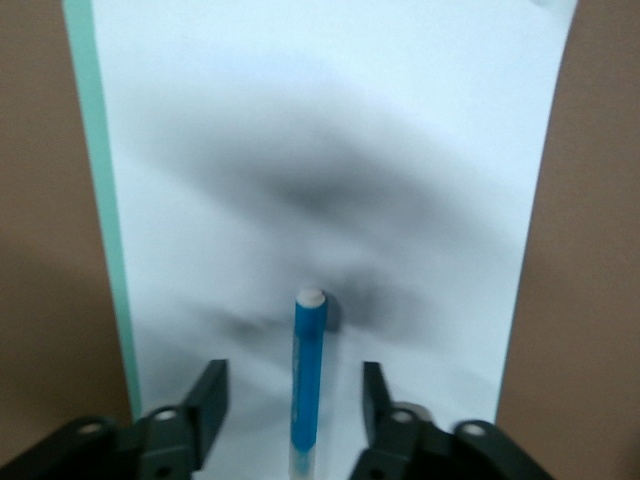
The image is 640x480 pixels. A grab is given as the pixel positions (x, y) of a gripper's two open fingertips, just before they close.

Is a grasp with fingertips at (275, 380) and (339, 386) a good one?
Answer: Yes

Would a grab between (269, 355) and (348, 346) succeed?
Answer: Yes

